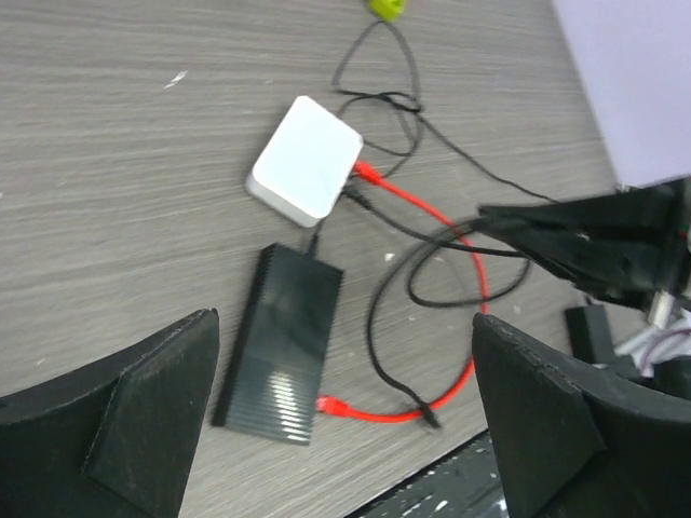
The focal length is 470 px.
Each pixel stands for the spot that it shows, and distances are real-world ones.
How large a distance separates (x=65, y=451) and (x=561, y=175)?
2.275 ft

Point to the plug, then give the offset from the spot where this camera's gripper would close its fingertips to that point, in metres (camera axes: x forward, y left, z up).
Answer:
(332, 406), offset (0.217, 0.010, -0.097)

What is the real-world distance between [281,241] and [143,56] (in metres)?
0.179

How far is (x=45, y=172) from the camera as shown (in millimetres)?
310

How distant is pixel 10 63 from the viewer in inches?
12.33

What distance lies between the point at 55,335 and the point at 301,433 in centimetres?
17.4

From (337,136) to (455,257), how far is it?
183mm

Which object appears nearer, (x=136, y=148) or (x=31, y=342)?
(x=31, y=342)

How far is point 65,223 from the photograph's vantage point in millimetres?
308

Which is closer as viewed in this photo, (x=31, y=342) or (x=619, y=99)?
(x=31, y=342)

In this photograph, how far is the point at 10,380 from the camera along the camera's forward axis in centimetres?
27.3

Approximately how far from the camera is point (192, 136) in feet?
1.216

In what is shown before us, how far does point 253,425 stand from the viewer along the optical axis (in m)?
0.317

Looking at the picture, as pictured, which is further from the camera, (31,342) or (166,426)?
(31,342)

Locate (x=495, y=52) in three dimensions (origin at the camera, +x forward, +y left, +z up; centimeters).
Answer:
(63.6, -20.6, 28.4)

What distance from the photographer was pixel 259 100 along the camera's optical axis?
0.413m

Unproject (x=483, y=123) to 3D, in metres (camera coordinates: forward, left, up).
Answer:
(0.581, -0.173, 0.170)

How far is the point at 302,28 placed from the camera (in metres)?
0.460
